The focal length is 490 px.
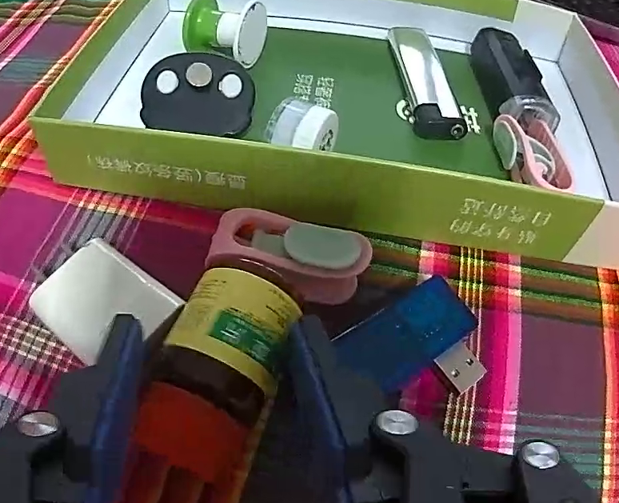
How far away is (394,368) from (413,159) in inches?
3.73

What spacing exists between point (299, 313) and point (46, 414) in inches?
2.76

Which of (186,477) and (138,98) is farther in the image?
(138,98)

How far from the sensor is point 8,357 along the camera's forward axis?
0.134m

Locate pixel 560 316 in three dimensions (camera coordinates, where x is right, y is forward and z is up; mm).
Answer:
(90, 158, -24)

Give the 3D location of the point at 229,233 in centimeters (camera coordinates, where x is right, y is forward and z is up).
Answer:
(-2.4, 14.6, 0.5)

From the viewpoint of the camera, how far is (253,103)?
0.188 meters

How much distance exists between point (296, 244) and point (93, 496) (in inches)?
3.61

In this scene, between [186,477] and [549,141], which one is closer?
[186,477]

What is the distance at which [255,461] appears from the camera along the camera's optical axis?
0.126 metres

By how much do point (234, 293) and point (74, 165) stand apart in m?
0.089

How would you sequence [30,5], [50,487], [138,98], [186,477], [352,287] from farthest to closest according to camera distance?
[30,5], [138,98], [352,287], [186,477], [50,487]

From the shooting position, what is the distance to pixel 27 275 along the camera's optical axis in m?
0.152

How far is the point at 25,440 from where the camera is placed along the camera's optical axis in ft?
0.220

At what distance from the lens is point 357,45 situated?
0.239 m

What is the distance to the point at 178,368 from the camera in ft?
0.362

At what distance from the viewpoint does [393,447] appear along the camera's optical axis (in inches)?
3.07

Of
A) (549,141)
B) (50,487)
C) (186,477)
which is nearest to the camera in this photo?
(50,487)

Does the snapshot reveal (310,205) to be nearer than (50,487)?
No

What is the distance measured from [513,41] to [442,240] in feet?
0.416

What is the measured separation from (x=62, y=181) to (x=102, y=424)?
0.127m

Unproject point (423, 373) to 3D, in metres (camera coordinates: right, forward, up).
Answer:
(0.036, 0.145, -0.037)

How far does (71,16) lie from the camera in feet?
0.831
